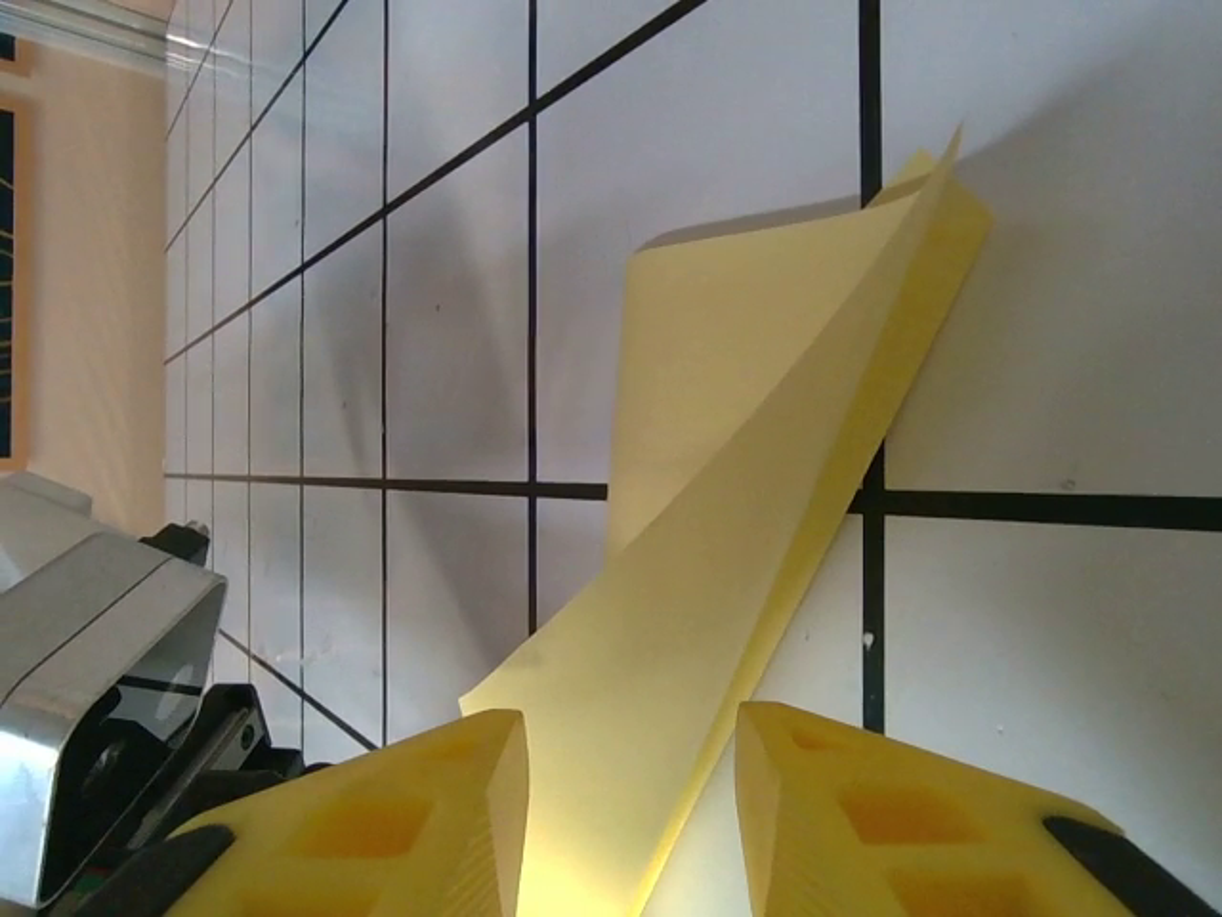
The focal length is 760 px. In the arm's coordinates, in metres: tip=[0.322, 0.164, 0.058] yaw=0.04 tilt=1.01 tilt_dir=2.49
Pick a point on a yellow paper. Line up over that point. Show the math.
Yellow paper: at (778, 342)
Spot straight below the gripper: (853, 693)
Error right in the image ≈ -0.010 m
Error up in the image ≈ 0.059 m
Image right, in the arm's axes = (cos(yaw), sin(yaw)) = (cos(0.04), sin(0.04)) = (0.999, 0.040)
Image up, in the arm's axes = (-sin(yaw), cos(yaw)) = (-0.040, 0.999)
Move = error right × image right + error up × image up = -0.010 × (0.999, 0.040) + 0.059 × (-0.040, 0.999) = (-0.012, 0.059) m
Target = tip + move = (0.322, 0.164) + (-0.012, 0.059) = (0.310, 0.223) m
Distance to move = √((-0.012)² + 0.059²) = 0.060 m
Lined up before moving (within 0.02 m)? 0.060 ≥ 0.02, so no
